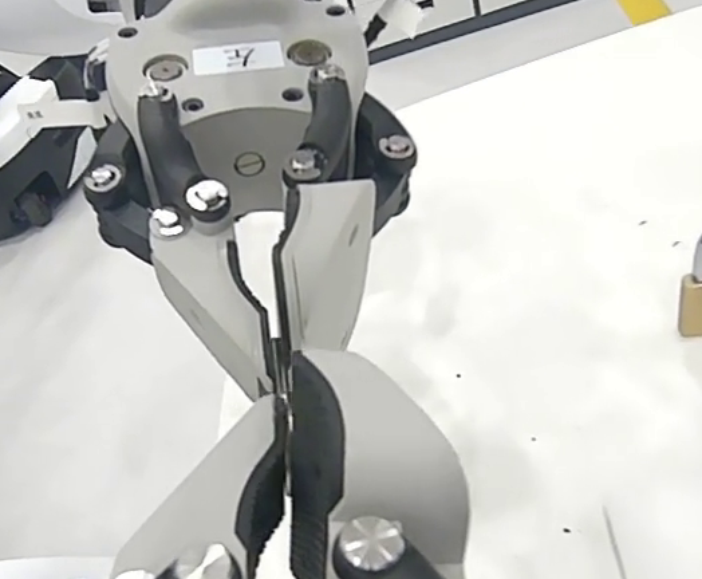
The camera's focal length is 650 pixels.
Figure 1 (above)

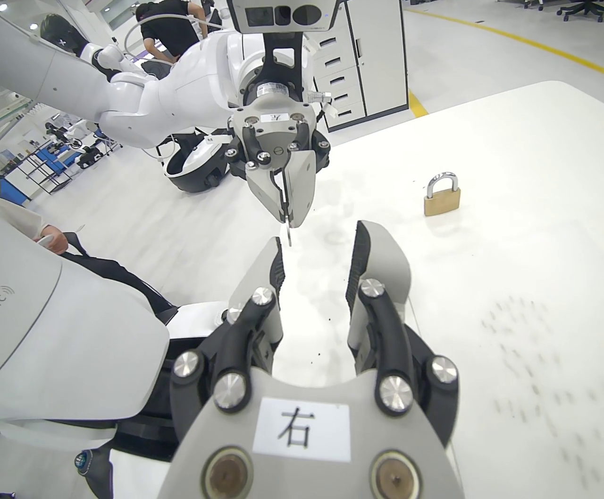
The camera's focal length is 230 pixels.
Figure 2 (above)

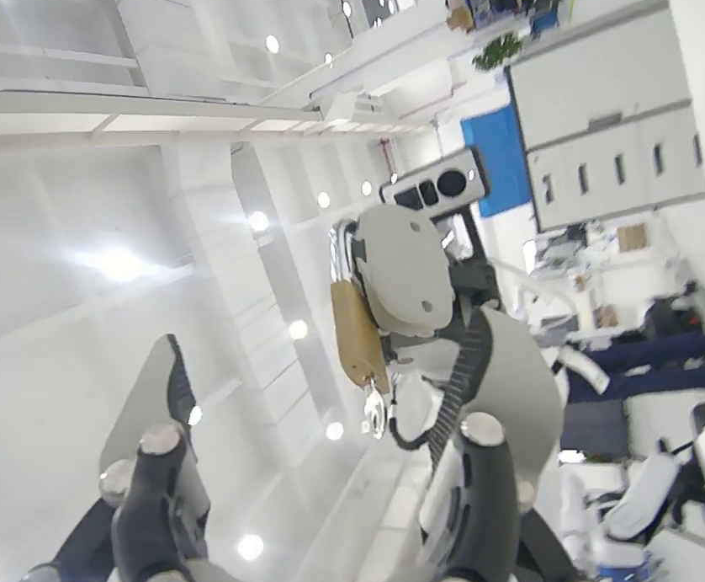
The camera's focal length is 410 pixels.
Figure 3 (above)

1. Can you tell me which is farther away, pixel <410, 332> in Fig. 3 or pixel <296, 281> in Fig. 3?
pixel <296, 281> in Fig. 3
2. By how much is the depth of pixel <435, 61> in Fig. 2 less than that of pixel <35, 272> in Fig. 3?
42 centimetres
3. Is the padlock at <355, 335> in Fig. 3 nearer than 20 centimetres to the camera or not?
yes
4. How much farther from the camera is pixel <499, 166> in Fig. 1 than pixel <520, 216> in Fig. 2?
18 centimetres
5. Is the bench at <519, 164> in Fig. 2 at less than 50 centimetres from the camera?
yes
